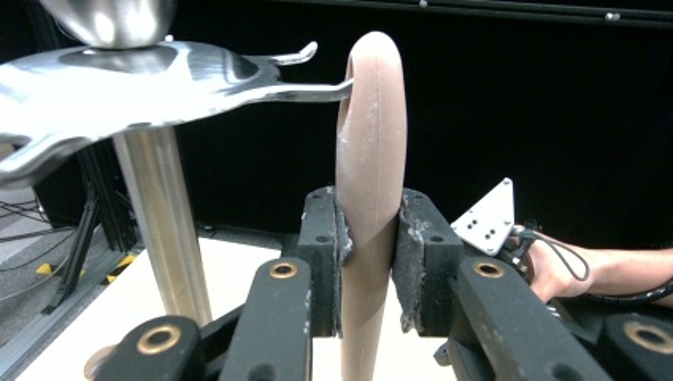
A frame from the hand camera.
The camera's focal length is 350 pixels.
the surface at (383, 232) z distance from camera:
0.10 m.
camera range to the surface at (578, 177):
1.08 m.
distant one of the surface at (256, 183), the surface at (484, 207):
The surface at (256, 183).
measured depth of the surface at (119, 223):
1.36 m.
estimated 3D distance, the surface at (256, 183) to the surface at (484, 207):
1.02 m.
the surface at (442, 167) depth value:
1.13 m.
